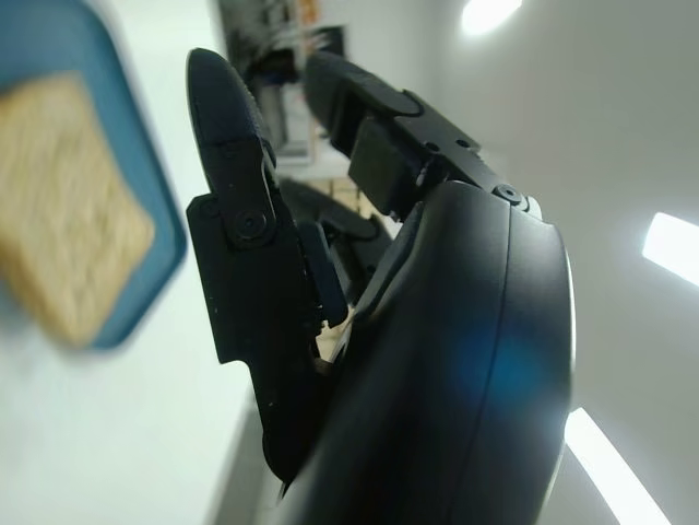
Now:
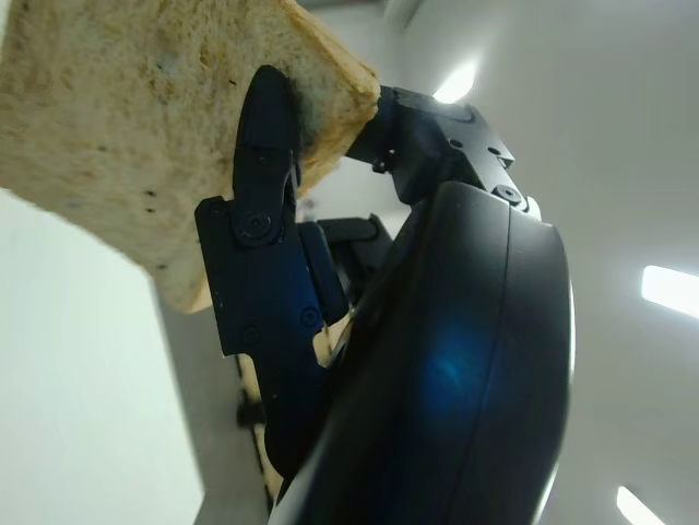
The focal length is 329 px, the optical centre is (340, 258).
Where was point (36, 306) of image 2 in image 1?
[196, 179]
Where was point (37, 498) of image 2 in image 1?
[199, 320]
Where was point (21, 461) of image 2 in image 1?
[193, 291]
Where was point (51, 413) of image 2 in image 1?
hidden
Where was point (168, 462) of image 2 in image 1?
hidden
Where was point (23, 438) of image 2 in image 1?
[194, 275]
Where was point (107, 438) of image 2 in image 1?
hidden
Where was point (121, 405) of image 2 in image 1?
hidden
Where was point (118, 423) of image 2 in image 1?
hidden
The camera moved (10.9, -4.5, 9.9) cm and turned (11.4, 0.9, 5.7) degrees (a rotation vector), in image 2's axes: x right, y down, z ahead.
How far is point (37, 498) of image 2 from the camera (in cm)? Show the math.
Same point in image 1: (199, 320)
Lens distortion: too large to triangulate
Depth ≈ 29.1 cm
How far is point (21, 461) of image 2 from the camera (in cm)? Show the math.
Same point in image 1: (193, 291)
Lens distortion: too large to triangulate
Depth ≈ 28.1 cm
